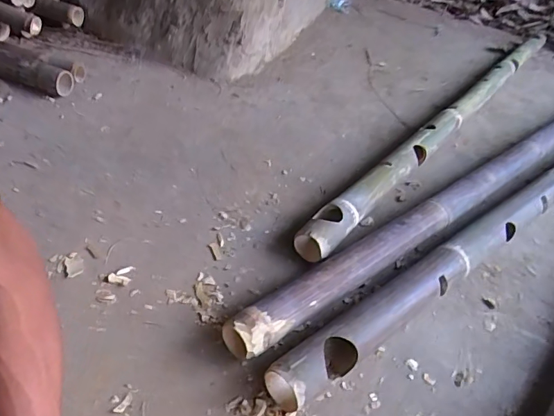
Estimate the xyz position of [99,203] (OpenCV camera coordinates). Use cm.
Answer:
(-30.8, -0.7, 75.0)

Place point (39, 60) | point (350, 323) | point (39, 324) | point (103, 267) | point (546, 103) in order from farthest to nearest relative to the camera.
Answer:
point (546, 103) > point (39, 60) > point (103, 267) > point (350, 323) > point (39, 324)

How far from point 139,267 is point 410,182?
58.4 cm

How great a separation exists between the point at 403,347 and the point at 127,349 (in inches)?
14.82

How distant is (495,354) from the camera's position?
25.89 inches

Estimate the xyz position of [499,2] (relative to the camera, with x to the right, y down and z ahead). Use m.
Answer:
(0.795, -0.738, 1.676)

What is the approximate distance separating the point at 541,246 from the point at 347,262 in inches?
16.97

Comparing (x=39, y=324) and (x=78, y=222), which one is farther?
(x=78, y=222)

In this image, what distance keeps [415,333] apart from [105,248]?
0.480m

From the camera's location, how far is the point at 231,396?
0.549 metres

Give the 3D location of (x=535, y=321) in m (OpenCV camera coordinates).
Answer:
(0.397, 0.176, 0.719)

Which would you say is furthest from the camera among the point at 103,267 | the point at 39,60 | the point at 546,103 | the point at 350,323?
the point at 546,103

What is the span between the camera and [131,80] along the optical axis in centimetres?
109.9

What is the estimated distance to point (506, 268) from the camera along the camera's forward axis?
794mm

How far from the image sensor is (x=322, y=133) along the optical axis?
1.049 metres

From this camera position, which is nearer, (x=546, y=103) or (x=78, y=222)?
(x=78, y=222)

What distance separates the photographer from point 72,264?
641mm

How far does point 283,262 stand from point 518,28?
1.421m

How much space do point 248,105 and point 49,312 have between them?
0.866 m

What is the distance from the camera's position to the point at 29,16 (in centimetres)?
98.9

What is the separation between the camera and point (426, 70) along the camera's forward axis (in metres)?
1.293

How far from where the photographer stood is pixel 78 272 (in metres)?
0.633
